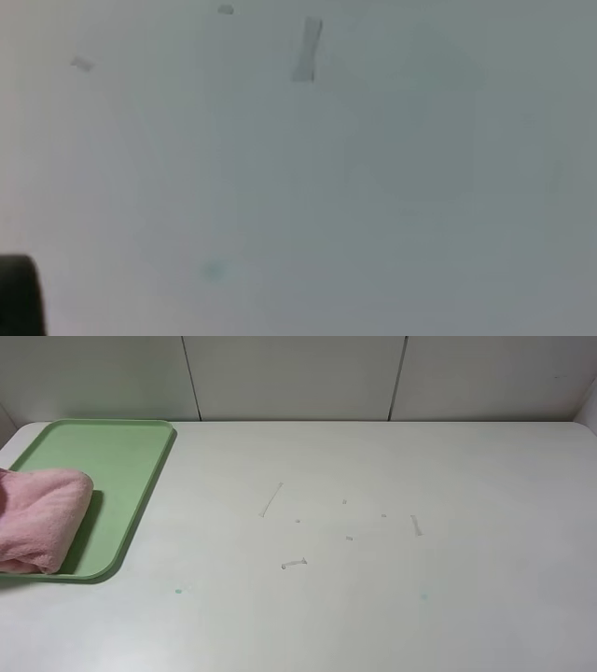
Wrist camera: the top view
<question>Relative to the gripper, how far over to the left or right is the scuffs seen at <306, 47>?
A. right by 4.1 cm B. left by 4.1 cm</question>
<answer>B.</answer>
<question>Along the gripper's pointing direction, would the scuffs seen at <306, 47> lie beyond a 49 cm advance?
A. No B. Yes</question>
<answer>A.</answer>
